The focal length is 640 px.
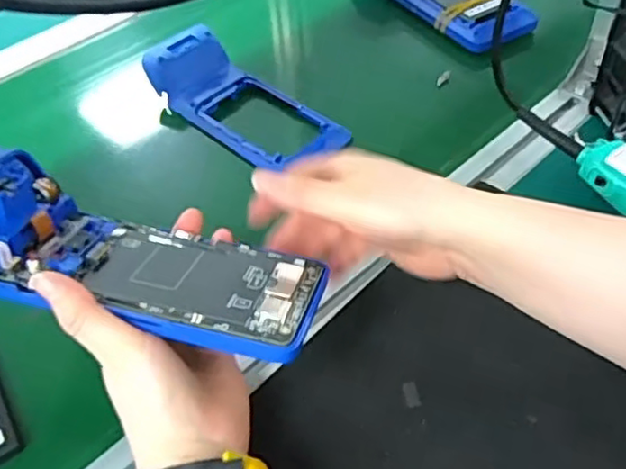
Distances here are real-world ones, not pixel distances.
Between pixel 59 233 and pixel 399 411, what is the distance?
21.7 cm

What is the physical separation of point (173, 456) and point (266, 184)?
148 millimetres

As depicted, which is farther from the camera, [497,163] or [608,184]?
[497,163]

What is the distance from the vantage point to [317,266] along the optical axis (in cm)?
35.8

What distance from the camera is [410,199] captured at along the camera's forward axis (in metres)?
0.332

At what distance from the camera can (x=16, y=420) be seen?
0.386 meters

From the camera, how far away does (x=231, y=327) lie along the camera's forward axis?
310 millimetres

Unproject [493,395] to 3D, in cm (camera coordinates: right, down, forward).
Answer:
(10.2, 9.1, 36.9)

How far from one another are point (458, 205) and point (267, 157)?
0.223 meters

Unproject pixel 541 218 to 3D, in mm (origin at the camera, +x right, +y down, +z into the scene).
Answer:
(117, -9, 329)

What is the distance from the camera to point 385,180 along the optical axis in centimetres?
34.0

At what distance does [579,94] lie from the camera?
1.783 ft

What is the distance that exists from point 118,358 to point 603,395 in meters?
0.260

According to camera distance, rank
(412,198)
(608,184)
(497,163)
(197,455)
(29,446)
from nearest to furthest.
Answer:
(197,455) < (412,198) < (29,446) < (608,184) < (497,163)

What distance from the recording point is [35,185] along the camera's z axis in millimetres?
365

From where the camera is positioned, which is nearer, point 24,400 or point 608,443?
point 608,443

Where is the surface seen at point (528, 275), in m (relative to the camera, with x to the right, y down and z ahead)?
(0.109, 0.021, 0.327)

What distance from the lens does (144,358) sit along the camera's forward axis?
0.307 metres

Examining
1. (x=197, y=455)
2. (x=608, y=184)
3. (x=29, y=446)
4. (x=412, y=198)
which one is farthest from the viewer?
(x=608, y=184)

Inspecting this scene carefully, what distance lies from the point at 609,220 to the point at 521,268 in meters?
0.052

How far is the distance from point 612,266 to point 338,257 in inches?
6.33

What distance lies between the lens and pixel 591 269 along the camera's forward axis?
0.317 m
